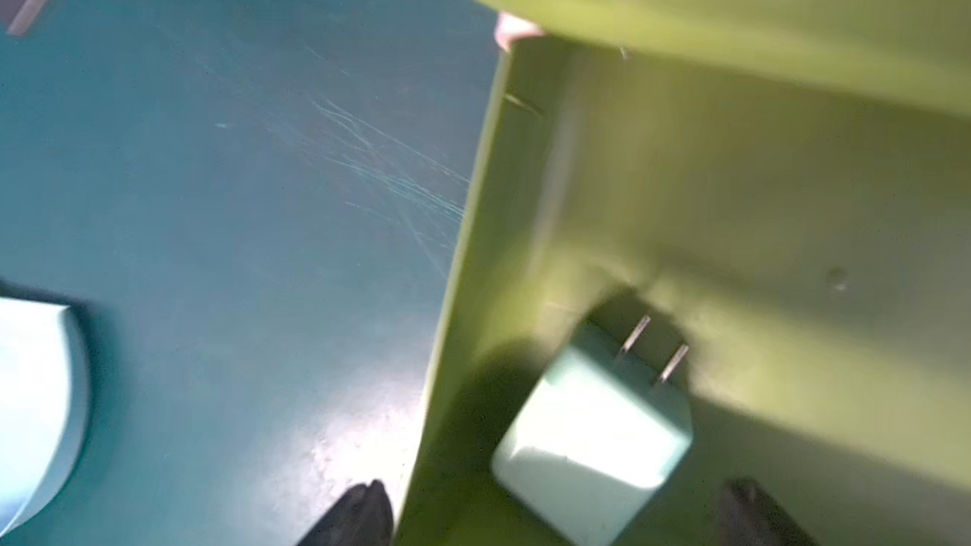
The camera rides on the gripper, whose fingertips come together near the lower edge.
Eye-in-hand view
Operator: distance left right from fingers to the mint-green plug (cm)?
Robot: 1.0 cm right
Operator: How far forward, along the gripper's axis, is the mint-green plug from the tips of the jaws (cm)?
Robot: 4.5 cm
